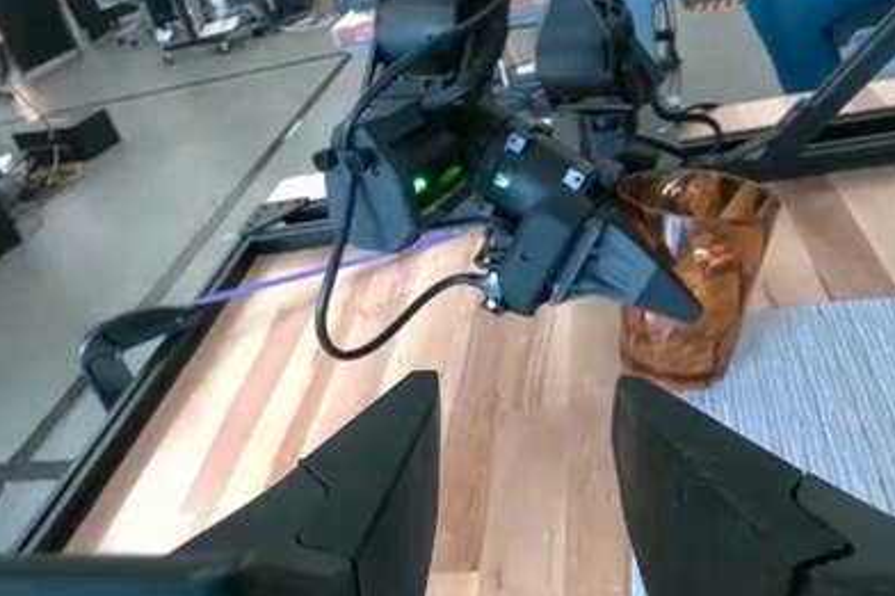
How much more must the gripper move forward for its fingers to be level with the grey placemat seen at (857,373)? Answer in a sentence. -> Depth-wise, along the approach, the grey placemat seen at (857,373) lies in front of the fingers by 31.7cm.
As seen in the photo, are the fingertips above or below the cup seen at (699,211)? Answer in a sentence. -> In the photo, the fingertips are below the cup seen at (699,211).
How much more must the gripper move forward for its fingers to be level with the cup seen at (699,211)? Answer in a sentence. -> Depth-wise, along the approach, the cup seen at (699,211) lies in front of the fingers by 33.1cm.
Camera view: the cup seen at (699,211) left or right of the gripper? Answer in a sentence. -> Horizontally, the cup seen at (699,211) is offset from the gripper to the right.
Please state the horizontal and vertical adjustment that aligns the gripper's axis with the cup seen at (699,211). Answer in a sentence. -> In gripper coordinates, pointing the fingers straight at the cup seen at (699,211) calls for a shift of 12.3cm to the right and 5.2cm down.
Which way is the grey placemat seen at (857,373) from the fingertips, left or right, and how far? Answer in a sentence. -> The lateral offset of the grey placemat seen at (857,373) from the gripper fingertips is 22.8cm to the right.
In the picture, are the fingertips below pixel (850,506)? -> No.
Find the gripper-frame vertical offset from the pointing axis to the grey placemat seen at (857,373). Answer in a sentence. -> In gripper coordinates, the vertical correction needed to align with the grey placemat seen at (857,373) is 15.2cm down.
